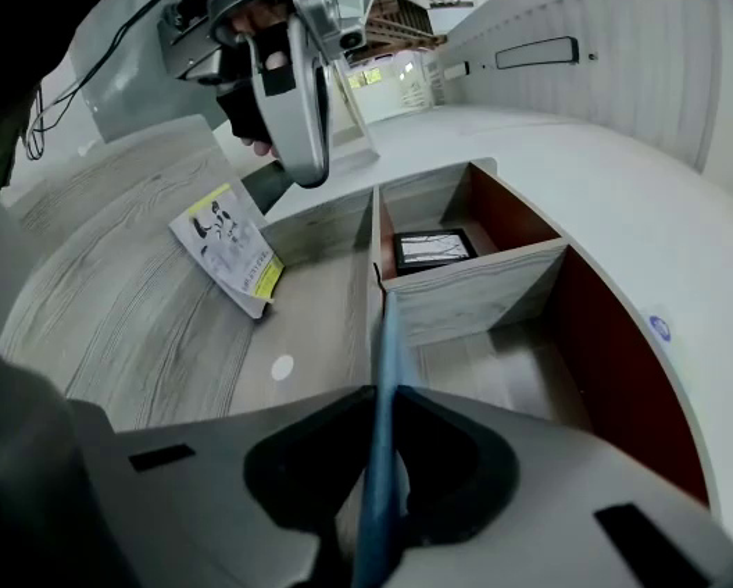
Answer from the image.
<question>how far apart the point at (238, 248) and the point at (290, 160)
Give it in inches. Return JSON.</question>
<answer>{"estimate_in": 15.4}</answer>
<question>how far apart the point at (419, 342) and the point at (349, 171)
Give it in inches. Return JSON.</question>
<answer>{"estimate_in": 45.5}</answer>
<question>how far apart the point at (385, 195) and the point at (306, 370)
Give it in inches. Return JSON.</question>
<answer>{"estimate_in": 15.1}</answer>
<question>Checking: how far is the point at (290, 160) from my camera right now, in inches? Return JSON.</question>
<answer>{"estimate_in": 4.6}</answer>
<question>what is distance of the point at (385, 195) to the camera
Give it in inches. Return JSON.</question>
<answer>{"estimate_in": 17.0}</answer>
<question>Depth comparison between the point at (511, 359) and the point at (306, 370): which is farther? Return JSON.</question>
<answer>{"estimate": "point at (306, 370)"}</answer>
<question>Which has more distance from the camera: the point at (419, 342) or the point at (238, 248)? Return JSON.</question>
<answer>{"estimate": "point at (238, 248)"}</answer>
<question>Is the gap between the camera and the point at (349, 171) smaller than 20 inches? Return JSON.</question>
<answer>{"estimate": false}</answer>
